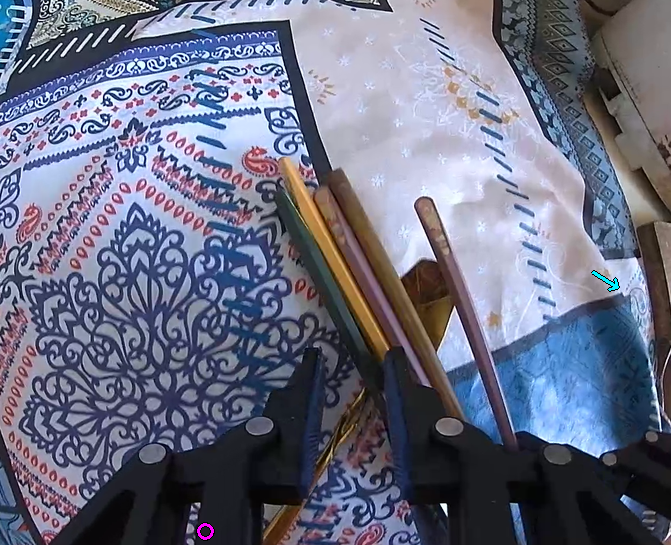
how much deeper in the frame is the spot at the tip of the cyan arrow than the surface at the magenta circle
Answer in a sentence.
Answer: The offset in depth of the spot at the tip of the cyan arrow relative to the surface at the magenta circle is 115 millimeters.
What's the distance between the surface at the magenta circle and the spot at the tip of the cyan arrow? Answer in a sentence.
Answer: The estimated distance from the spot at the tip of the cyan arrow to the surface at the magenta circle is 226 millimeters.
